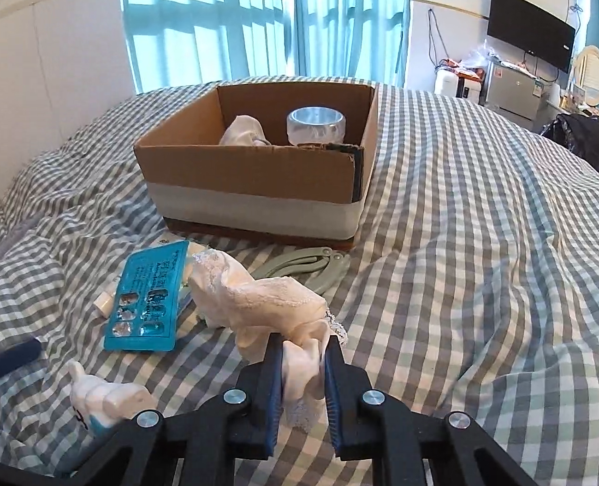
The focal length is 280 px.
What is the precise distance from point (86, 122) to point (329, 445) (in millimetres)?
957

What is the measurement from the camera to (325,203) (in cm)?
22.6

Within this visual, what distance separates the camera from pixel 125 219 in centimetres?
32.2

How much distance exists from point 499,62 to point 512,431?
2.050m

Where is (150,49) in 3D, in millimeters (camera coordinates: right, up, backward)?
(-590, 796, -827)

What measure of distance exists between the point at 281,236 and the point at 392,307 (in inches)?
4.79

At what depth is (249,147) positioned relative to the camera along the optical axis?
0.204m

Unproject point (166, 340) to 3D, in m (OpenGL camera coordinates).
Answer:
(-0.092, -0.065, -0.173)

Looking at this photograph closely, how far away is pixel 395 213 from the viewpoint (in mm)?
284

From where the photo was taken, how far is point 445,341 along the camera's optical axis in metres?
0.168

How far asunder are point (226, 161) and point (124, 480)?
0.708ft

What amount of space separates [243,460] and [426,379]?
12.2cm

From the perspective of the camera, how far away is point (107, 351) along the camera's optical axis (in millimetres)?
175

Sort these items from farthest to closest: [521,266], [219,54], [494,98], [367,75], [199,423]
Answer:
1. [367,75]
2. [494,98]
3. [219,54]
4. [521,266]
5. [199,423]

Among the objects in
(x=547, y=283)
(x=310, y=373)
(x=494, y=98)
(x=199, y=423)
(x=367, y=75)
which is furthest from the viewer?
(x=367, y=75)

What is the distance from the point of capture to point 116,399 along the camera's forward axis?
0.373 ft

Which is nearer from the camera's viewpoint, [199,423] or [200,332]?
[199,423]

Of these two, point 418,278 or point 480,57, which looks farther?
point 480,57

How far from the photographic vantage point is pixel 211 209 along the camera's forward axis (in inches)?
10.21

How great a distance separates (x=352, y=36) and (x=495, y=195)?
222.4cm

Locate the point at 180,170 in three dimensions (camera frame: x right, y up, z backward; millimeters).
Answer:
(-106, 66, -234)

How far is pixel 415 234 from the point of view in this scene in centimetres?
26.0

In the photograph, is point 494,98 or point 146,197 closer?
point 146,197
